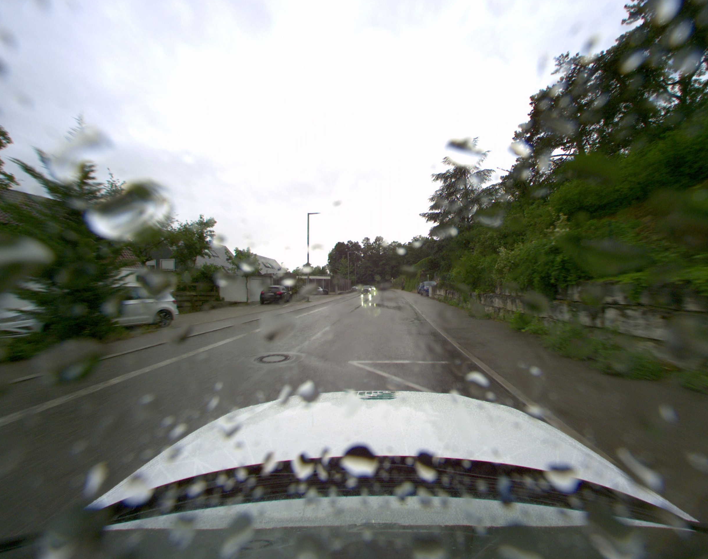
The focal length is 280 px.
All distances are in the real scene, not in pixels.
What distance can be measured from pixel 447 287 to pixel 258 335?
19.3 meters

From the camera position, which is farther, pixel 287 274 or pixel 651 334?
pixel 287 274

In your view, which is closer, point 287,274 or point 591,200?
point 591,200

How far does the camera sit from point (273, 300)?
22.3m

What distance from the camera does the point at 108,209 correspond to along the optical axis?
24.9ft

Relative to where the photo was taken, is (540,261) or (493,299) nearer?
(540,261)

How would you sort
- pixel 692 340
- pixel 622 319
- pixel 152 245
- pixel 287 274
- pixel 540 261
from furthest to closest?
pixel 287 274 → pixel 152 245 → pixel 540 261 → pixel 622 319 → pixel 692 340

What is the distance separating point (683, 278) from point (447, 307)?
12.7m

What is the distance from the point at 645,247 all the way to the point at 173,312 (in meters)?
14.0

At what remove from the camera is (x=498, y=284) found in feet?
36.3

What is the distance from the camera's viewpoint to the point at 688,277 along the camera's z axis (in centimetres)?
390

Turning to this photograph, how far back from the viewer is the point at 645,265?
5.44 metres

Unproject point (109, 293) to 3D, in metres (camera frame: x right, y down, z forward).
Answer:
(-6.31, 0.37, 7.70)

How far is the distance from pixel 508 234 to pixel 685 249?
13.6 m

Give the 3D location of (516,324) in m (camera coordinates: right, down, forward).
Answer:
(4.93, 1.35, 8.26)

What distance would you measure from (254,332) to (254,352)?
2.97 metres

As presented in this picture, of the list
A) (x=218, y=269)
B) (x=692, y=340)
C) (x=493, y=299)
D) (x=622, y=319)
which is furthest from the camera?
(x=218, y=269)

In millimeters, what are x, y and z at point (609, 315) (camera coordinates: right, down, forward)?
(5013, 706, 5281)

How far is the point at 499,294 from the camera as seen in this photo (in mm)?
10656

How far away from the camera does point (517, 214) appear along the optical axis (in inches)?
765

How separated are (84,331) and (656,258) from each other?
12190 mm

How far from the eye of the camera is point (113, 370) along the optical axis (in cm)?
536

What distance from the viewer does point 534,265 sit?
7752mm
